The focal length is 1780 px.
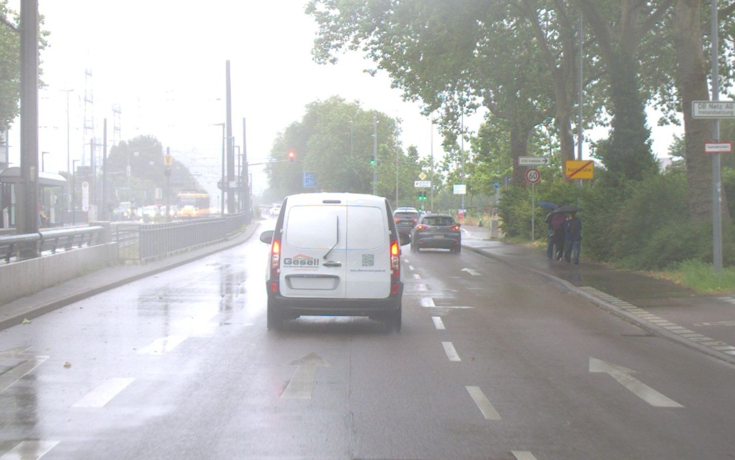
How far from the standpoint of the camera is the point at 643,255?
144 feet

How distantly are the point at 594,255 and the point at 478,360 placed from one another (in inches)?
1228

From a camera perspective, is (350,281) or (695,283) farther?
(695,283)

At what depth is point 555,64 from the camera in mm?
65895

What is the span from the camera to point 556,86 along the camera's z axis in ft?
216

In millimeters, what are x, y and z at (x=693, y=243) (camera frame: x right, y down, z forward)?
(7315, 303, 40125)

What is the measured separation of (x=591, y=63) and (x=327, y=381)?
40.9m

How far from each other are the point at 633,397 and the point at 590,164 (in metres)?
42.3

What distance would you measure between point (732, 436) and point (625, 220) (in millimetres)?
35764

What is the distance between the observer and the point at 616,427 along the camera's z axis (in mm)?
13068

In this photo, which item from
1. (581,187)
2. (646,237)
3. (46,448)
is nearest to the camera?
(46,448)

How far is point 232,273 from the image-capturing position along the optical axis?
2175cm

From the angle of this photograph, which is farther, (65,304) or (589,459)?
(65,304)

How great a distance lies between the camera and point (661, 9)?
172 ft

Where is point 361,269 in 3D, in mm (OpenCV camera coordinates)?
(-82, 480, 21849)

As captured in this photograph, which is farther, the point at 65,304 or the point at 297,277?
the point at 65,304

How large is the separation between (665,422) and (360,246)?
8799 millimetres

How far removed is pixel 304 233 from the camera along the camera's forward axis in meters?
21.9

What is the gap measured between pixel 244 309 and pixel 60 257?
8975 mm

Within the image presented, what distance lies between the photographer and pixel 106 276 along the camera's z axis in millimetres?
34672

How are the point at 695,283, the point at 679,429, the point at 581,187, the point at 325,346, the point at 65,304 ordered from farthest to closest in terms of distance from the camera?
1. the point at 581,187
2. the point at 695,283
3. the point at 65,304
4. the point at 325,346
5. the point at 679,429

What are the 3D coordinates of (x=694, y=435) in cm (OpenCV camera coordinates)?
(232, 145, 1271)

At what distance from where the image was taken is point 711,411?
1419 centimetres
